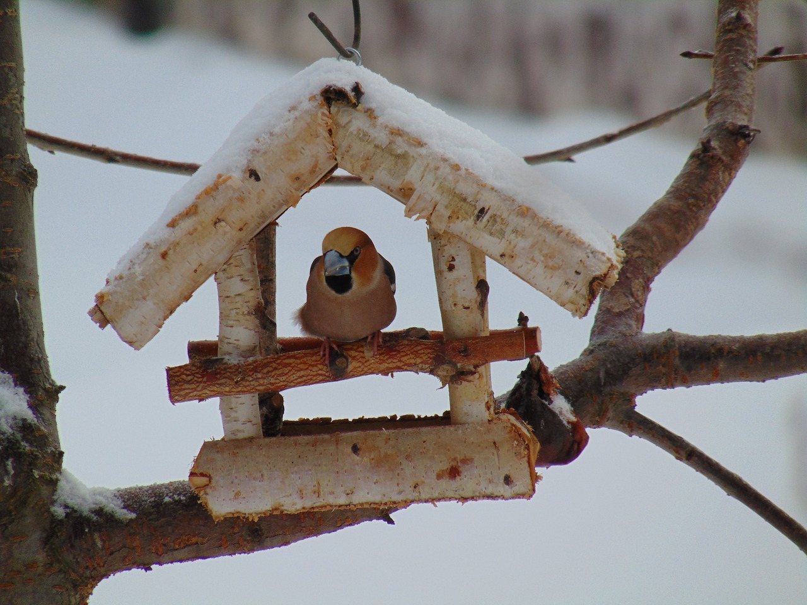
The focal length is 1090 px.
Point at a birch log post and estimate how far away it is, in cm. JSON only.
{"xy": [239, 336], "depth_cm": 110.9}
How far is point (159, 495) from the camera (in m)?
1.241
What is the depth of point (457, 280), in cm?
109.7
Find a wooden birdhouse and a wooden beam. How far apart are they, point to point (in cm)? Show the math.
Wooden birdhouse: at (461, 241), depth ~ 109.6 cm
Wooden beam: at (350, 363), depth ~ 109.2 cm
Offset across the image ~ 16.6 cm
Depth offset = 109.6 - 109.2 = 0.4 cm
Distance = sqrt(offset across the image**2 + depth offset**2) = sqrt(16.6**2 + 0.4**2) = 16.6 cm
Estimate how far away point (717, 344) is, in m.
1.405
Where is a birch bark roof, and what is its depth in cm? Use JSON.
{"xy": [381, 160], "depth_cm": 101.4}
